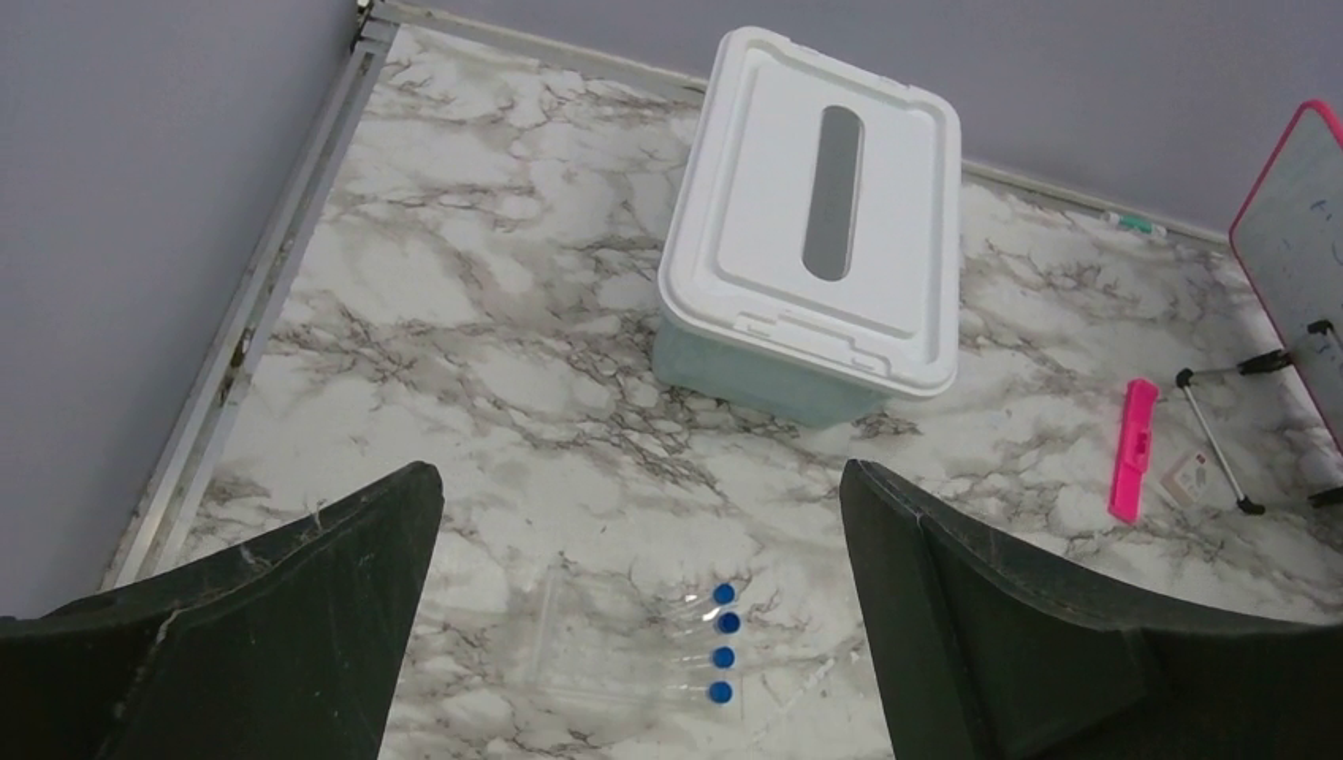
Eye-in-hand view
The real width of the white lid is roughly twenty-one centimetres.
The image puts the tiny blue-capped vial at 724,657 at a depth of forty-two centimetres.
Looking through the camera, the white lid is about forty-five centimetres away.
